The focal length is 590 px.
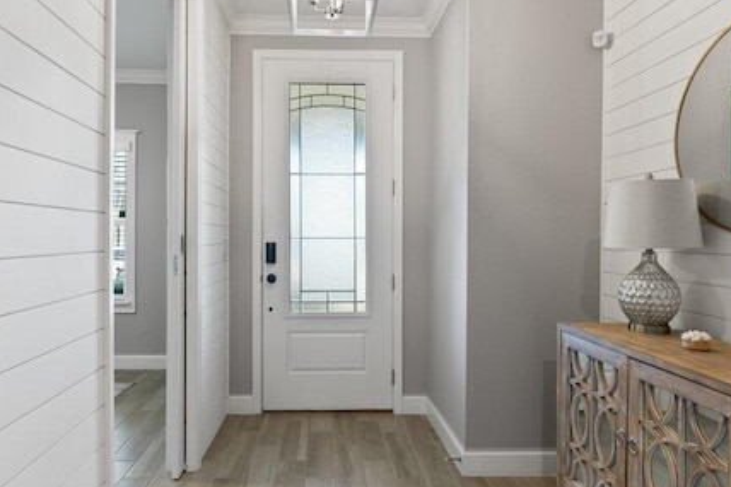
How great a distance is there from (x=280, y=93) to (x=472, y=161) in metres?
1.53

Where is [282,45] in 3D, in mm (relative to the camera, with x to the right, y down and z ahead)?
(-551, -1311, 3849)

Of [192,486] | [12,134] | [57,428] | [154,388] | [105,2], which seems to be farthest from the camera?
[154,388]

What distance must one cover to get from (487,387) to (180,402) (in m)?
1.53

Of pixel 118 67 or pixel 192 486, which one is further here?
pixel 118 67

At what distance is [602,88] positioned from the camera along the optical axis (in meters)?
3.00

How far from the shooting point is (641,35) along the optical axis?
105 inches

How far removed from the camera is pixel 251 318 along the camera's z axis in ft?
12.8

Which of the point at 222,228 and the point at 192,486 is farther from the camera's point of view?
the point at 222,228

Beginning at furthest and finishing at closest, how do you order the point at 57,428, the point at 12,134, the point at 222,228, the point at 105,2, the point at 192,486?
the point at 222,228 > the point at 192,486 > the point at 105,2 > the point at 57,428 > the point at 12,134

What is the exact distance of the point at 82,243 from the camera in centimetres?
152

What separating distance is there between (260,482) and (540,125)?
2.23 m

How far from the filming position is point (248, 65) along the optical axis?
3850 mm

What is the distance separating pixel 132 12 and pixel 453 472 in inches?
133

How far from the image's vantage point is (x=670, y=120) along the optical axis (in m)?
2.43

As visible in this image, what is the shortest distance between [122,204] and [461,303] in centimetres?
349

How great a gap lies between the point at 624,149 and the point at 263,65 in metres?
2.28

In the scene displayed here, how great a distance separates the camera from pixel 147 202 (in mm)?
5233

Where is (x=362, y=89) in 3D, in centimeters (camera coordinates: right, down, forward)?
(-2, -103, 392)

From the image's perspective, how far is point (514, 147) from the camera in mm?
2996

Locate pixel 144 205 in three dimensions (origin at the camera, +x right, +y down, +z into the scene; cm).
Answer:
(-200, -34, 523)

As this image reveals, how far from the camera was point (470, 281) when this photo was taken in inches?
118

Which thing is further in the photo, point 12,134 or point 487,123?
point 487,123
